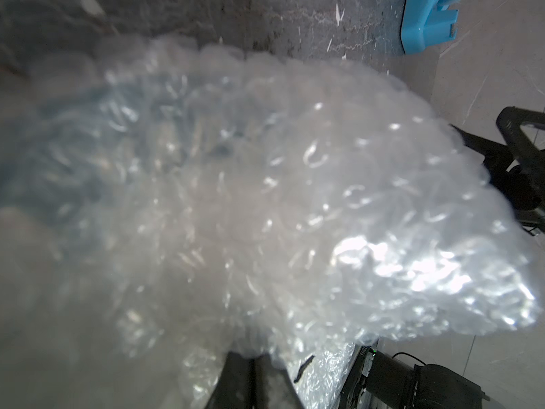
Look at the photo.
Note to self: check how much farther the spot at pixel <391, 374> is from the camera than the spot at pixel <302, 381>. 17.9 cm
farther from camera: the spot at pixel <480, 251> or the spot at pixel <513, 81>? The spot at pixel <513, 81>
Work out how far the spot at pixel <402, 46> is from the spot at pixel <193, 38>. 27.6 cm
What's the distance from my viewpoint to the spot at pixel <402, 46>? 25.6 cm
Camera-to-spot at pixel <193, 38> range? 6.5 cm
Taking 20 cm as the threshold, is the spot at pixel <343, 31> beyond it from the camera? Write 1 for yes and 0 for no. 0
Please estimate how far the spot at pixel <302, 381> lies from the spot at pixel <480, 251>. 19.6 cm
